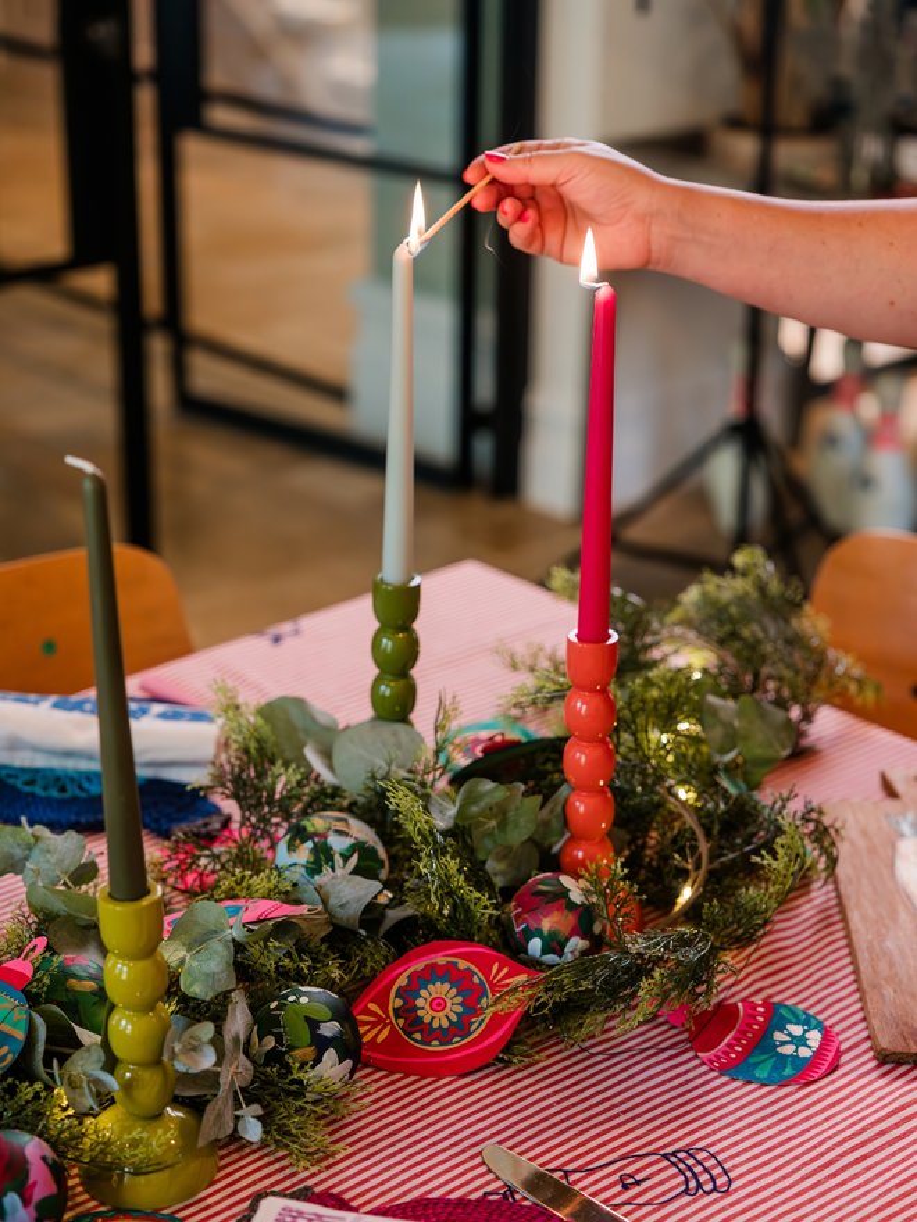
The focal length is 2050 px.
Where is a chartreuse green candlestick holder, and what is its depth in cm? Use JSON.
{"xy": [145, 1064], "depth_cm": 118.9}
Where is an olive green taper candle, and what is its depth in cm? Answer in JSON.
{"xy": [110, 700], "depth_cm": 109.7}
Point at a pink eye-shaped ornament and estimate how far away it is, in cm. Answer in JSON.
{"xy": [439, 1010], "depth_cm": 136.2}
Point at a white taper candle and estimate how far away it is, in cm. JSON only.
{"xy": [402, 431], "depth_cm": 138.0}
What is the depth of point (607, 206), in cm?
166.4
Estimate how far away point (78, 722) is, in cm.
165.4
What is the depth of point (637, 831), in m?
1.521
